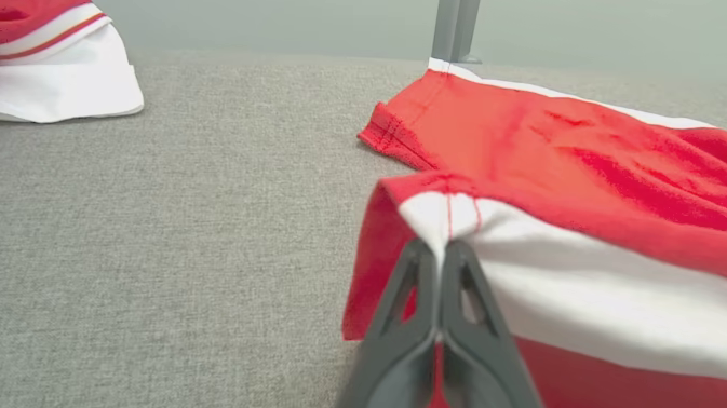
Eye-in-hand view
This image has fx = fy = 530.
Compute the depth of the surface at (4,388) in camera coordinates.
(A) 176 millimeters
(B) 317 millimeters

(A) 176 millimeters

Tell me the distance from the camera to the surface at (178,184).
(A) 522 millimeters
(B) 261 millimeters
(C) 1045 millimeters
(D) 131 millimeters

(B) 261 millimeters

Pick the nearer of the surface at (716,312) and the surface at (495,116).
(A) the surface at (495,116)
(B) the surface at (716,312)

(B) the surface at (716,312)

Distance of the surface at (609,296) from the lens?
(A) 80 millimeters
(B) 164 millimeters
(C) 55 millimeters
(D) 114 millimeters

(D) 114 millimeters

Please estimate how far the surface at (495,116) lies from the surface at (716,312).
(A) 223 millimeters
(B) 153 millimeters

(A) 223 millimeters

